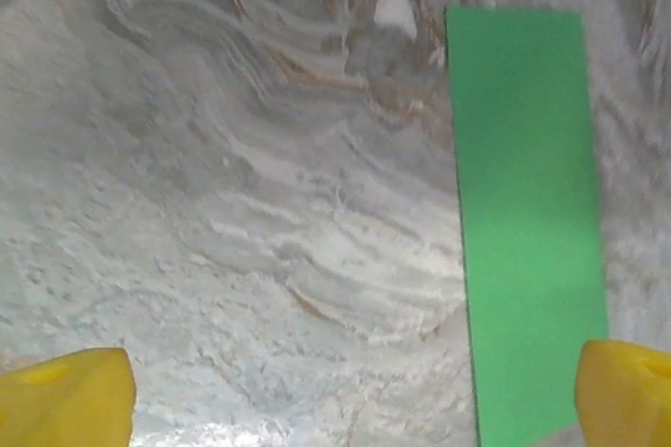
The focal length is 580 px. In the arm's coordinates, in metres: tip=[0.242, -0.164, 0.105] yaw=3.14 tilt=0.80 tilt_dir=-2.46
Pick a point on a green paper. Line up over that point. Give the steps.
Green paper: at (515, 60)
Where the gripper would land: (150, 286)
Error right in the picture ≈ 0.165 m
Error up in the picture ≈ 0.083 m
Picture right, in the arm's axes = (cos(yaw), sin(yaw)) = (cos(3.14), sin(3.14)) = (-1.000, 0.002)
Picture up, in the arm's axes = (-sin(yaw), cos(yaw)) = (-0.002, -1.000)
Move = error right × picture right + error up × picture up = 0.165 × (-1.000, 0.002) + 0.083 × (-0.002, -1.000) = (-0.165, -0.083) m
Target = tip + move = (0.242, -0.164) + (-0.165, -0.083) = (0.077, -0.247) m
Length of the move = √((-0.165)² + (-0.083)²) = 0.185 m
Lined up before the move (within 0.02 m)? 0.185 ≥ 0.02, so no
